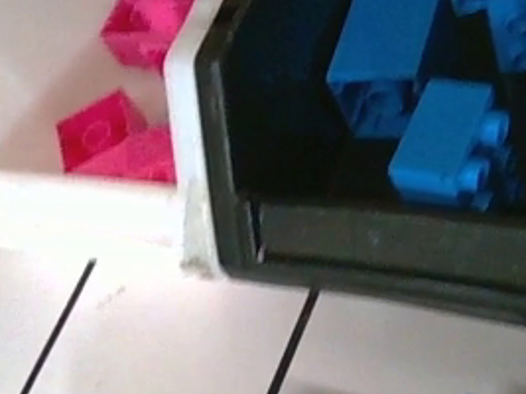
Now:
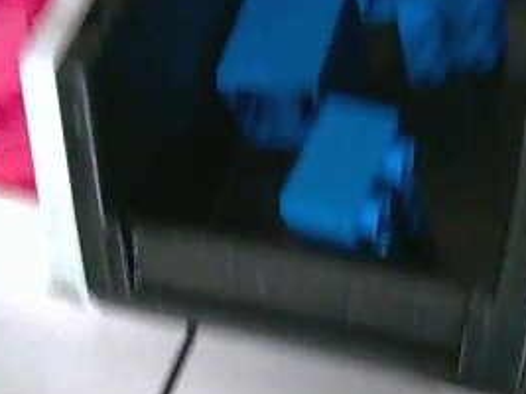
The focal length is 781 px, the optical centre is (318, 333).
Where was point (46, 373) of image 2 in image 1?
[178, 348]
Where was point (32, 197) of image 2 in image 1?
[169, 187]
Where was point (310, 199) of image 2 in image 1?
[416, 163]
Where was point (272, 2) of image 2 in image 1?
[374, 10]
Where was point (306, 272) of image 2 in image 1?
[415, 228]
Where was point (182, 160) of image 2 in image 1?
[298, 148]
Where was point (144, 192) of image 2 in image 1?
[267, 173]
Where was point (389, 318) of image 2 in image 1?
[492, 263]
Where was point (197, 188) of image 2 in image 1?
[311, 175]
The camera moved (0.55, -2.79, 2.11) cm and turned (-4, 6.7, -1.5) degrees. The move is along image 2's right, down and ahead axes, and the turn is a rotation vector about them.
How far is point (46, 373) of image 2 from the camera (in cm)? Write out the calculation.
Match in image 1: (178, 348)
Lens distortion: small
Without the rotation = (178, 348) rotated by (4, -6.7, 1.5) degrees = (81, 288)
Shift in y = 288 - 373 = -85 px
Pixels from centre = 288 - 333 = -45 px
Depth = (focal length * move down - pixels from centre * move ahead) / shift = (781 * (-2.79) - (-45) * 2.11) / (-85) = (-2178.99 - (-94.95)) / (-85) = -2084.04 / (-85) = 24.5 cm
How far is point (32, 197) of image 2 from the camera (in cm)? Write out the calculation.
Match in image 1: (169, 187)
Lens distortion: small
Without the rotation = (169, 187) rotated by (4, -6.7, 1.5) degrees = (73, 119)
Shift in y = 119 - 197 = -78 px
Pixels from centre = 119 - 333 = -214 px
Depth = (focal length * move down - pixels from centre * move ahead) / shift = (781 * (-2.79) - (-214) * 2.11) / (-78) = (-2178.99 - (-451.54)) / (-78) = -1727.45 / (-78) = 22.1 cm
